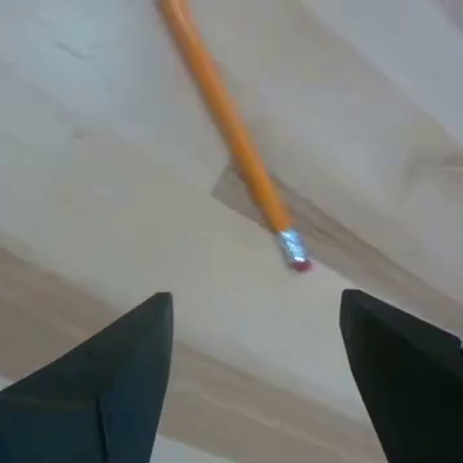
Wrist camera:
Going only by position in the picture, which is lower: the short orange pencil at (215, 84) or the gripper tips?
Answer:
The gripper tips.
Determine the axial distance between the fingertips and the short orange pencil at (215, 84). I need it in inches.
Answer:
2.7 inches.
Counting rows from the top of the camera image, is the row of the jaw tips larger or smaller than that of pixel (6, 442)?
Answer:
Smaller.
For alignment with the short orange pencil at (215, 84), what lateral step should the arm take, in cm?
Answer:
1.2 centimeters to the left.
